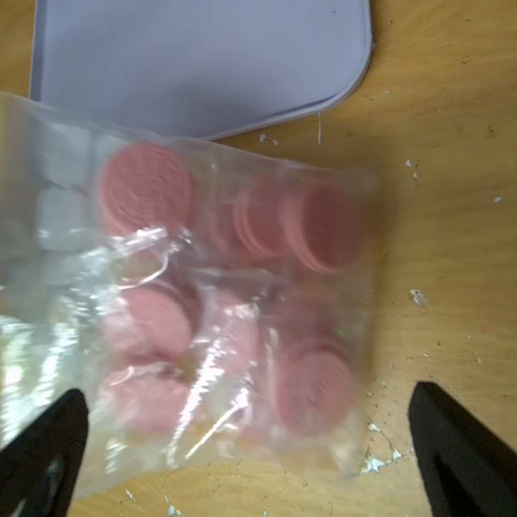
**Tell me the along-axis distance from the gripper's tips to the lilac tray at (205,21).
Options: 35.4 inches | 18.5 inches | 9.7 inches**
9.7 inches

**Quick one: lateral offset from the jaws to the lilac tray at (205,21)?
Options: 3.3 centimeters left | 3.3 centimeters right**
3.3 centimeters left

